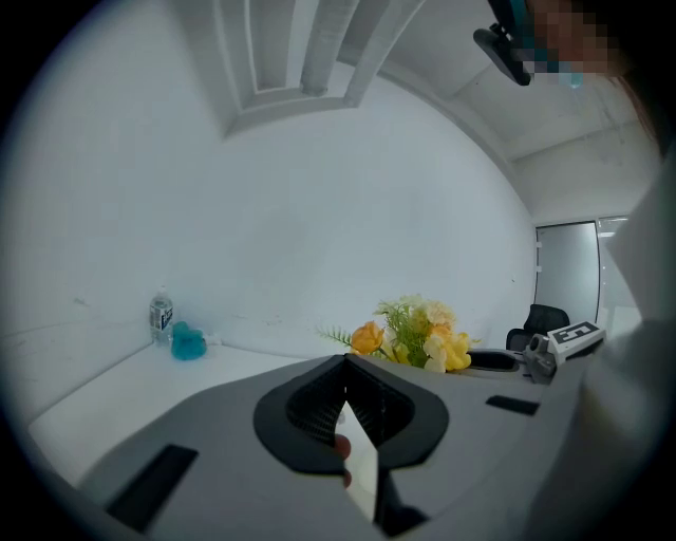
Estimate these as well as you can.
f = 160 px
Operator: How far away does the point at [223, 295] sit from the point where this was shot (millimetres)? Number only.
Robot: 501
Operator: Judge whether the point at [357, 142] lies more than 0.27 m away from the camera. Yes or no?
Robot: yes
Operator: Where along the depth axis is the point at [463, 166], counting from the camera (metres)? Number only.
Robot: 0.834
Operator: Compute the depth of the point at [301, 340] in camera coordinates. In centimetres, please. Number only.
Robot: 58.2
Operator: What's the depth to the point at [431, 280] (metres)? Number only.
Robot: 0.742
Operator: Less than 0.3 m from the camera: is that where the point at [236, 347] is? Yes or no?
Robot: no
